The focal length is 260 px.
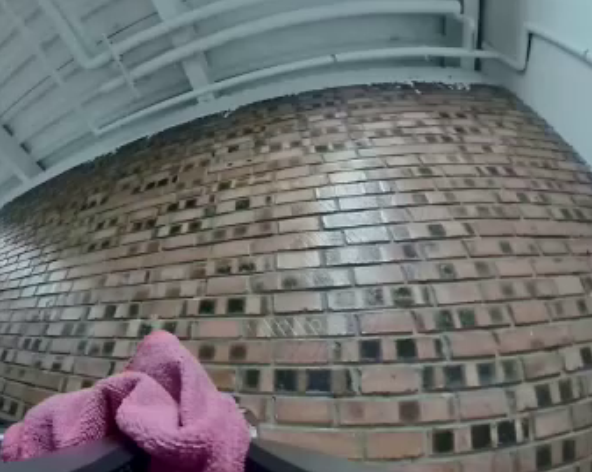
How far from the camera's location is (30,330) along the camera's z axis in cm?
57.7

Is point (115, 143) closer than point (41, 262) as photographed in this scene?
No

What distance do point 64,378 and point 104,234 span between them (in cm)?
57.7

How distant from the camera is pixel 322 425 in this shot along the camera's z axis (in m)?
0.437

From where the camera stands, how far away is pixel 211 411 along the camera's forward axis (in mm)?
80

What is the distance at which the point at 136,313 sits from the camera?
613 millimetres

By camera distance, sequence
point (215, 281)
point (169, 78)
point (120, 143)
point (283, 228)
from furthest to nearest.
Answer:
1. point (169, 78)
2. point (120, 143)
3. point (283, 228)
4. point (215, 281)

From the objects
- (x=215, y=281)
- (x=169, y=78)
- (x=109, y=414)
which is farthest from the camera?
(x=169, y=78)

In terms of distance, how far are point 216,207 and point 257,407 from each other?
630 mm

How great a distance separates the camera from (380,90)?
4.411 ft

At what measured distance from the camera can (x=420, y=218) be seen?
76.9 centimetres

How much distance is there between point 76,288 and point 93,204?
0.500 meters

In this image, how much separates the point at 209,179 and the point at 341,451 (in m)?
0.931

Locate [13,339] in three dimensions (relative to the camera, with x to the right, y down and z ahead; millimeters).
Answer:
(-1016, 331, 549)

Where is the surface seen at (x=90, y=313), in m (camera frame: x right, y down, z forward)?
(-0.617, 0.215, 0.617)

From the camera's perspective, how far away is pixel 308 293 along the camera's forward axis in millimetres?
630

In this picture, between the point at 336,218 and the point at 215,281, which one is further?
the point at 336,218

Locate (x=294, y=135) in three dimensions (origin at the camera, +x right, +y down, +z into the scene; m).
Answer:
(0.005, -0.402, 1.108)

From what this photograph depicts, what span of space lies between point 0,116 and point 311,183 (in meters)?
2.394

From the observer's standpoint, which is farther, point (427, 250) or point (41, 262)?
point (41, 262)

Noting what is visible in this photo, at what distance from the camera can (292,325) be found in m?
0.578

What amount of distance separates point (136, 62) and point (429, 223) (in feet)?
5.378

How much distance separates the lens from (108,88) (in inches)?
49.09
